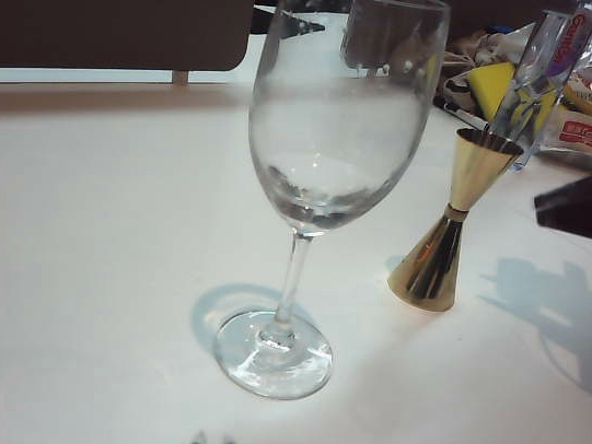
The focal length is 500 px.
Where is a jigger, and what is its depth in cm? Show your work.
Pixel: (422, 279)
Edges: (414, 305), (493, 135)
Size in pixels = √((493 - 414)² + (305 - 135)²) = 187 px
Physical size ≈ 13.0 cm
Depth = focal length × physical size / size in pixels = 500 × 13.0 / 187 = 34.8 cm
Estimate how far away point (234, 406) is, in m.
0.268
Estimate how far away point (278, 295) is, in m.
0.354
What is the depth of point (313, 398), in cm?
28.2
